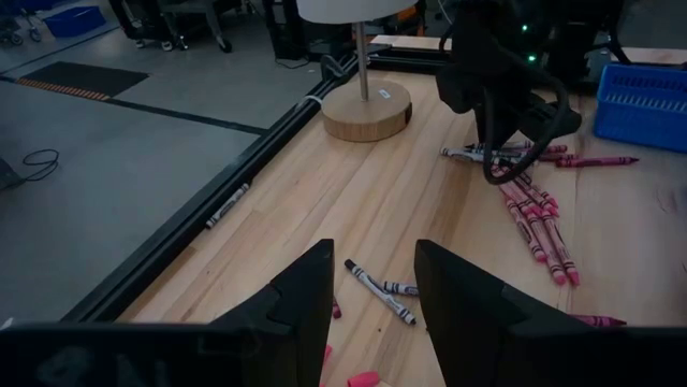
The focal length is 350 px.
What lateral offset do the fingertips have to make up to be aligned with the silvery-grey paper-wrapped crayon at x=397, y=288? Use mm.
right: 38 millimeters
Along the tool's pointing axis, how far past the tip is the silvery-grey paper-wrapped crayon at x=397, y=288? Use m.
0.180 meters
